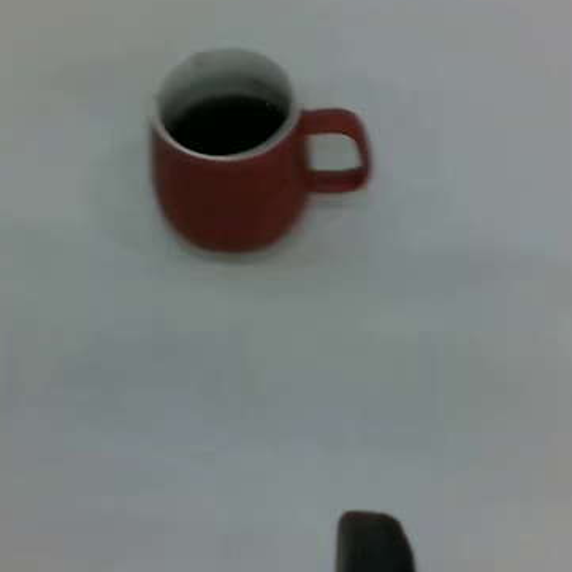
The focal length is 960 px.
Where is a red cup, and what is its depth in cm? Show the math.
Position in the image: (232, 171)
Edge pixels: (190, 57), (295, 220)
Span in pixels = √((295 - 190)² + (220 - 57)²) = 194 px
Actual span ≈ 10.9 cm
Depth = focal length · actual span / span in pixels = 960 · 10.9 / 194 = 53.9 cm
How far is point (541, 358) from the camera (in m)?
0.521
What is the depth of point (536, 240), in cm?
55.7
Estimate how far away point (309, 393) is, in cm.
51.7
